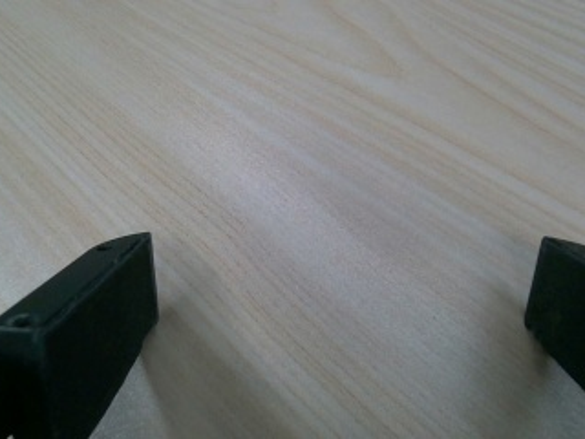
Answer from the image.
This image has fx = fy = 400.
* **camera proximity the surface at <271, 57> vs the surface at <300, 313>:** the surface at <300, 313>
* **depth reading for the surface at <200, 240>:** 11 centimeters
* **the surface at <256, 269> z-depth:** 10 centimeters
* **lens-to-surface at <362, 53> distance:** 14 centimeters
* **distance from camera to the surface at <507, 74>:** 13 centimeters
* **the surface at <275, 214> camera depth:** 11 centimeters
* **true distance the surface at <362, 53> to the surface at <300, 313>:** 9 centimeters
